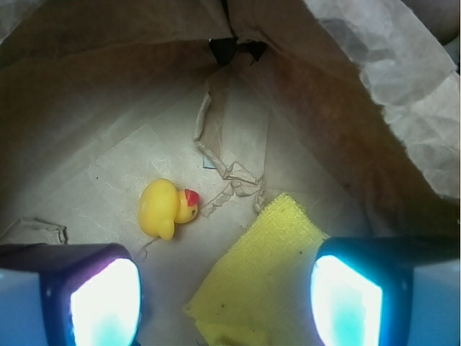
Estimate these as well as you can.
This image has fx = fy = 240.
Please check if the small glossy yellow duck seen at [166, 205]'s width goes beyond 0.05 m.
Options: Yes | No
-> No
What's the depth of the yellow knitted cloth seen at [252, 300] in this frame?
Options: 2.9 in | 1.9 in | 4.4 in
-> 4.4 in
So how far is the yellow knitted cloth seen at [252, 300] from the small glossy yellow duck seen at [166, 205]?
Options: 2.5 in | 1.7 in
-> 2.5 in
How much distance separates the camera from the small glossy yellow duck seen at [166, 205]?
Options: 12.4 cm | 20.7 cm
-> 12.4 cm
